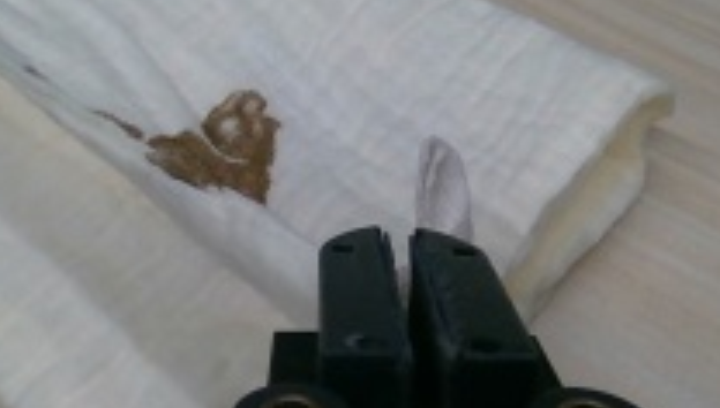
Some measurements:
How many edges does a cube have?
A cube has twelve edges.

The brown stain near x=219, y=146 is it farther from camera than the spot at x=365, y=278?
Yes

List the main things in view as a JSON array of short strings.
["white cloth", "brown stain", "black gripper jaws", "small pale rounded piece", "pale wood-look surface"]

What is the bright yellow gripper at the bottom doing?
The gripper is black, not yellow; its jaws are over the cloth.

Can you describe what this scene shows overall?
A folded white cloth with a brown mark on it lies on a pale surface that looks like wood. The dark jaws of a gripper reach in from the bottom of the view. A small pale, rounded piece of something shows just beyond the tips of the jaws.

